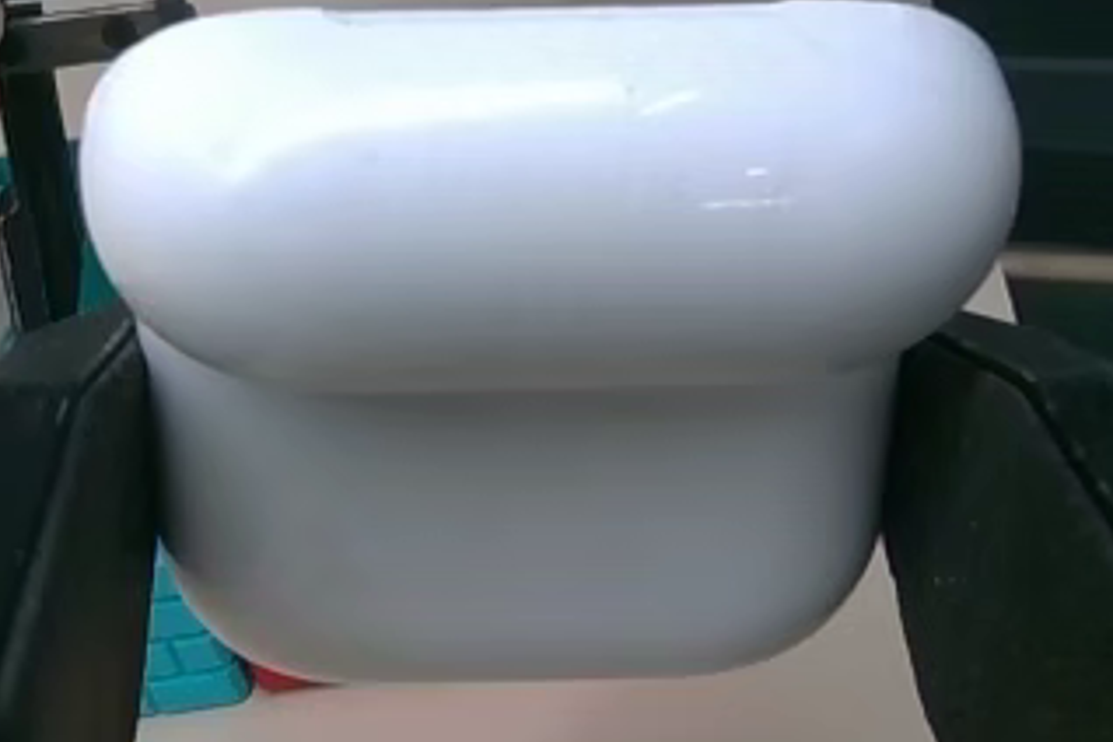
[request] open gripper how much for the white case at column 558, row 327? Answer in a sentence.
[reply] The white case at column 558, row 327 is roughly 46 mm across.
[request] Estimate how far from the lens the white case at column 558, row 327 is. Answer in a sentence.
[reply] Along the camera's viewing axis, the white case at column 558, row 327 is 75 mm out.
